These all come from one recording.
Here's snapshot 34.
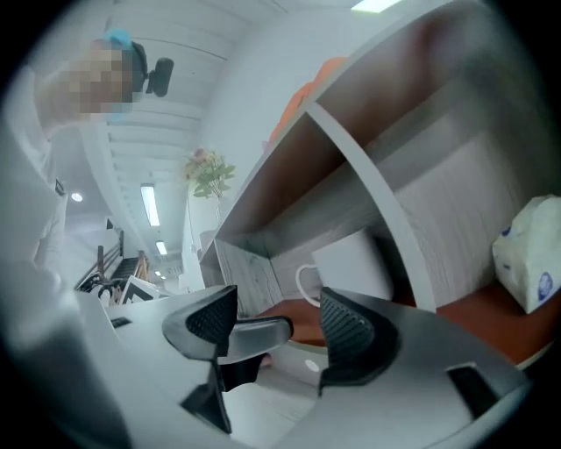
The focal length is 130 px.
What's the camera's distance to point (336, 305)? 6.4 centimetres.
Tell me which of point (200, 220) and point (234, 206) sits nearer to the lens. Point (234, 206).
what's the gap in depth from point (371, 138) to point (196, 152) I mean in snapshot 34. 17.0 centimetres.
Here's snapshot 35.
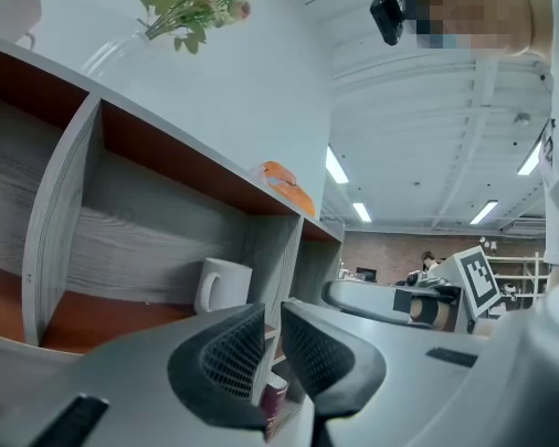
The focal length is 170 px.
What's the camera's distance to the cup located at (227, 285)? 22.4 centimetres.
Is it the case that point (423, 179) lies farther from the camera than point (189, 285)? Yes.
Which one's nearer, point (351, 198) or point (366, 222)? Point (351, 198).
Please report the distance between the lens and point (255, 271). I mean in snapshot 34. 31.9 centimetres.
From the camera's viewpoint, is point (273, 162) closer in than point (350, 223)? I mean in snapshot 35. Yes.
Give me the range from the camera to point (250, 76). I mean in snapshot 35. 34.8 centimetres.
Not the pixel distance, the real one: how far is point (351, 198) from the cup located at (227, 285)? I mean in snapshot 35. 363.2 centimetres.
